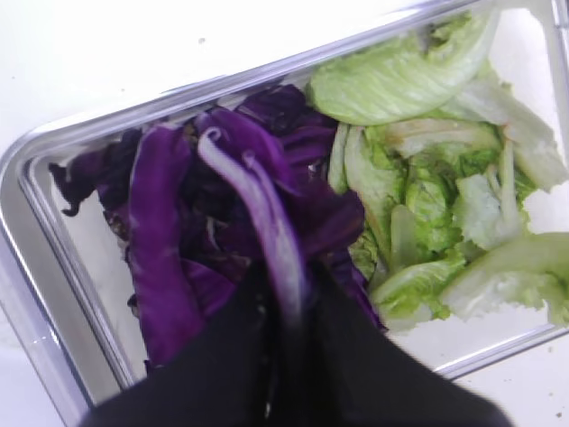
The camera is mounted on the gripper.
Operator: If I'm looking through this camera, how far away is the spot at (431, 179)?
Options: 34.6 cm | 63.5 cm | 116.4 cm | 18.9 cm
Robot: 18.9 cm
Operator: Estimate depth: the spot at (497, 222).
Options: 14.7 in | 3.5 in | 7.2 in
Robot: 7.2 in
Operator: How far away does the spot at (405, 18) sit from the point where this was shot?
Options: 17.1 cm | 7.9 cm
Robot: 17.1 cm
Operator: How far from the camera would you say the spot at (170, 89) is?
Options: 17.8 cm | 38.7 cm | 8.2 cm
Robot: 17.8 cm
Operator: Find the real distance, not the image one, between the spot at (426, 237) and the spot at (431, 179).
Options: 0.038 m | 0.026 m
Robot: 0.026 m
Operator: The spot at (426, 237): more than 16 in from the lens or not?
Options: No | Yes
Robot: No
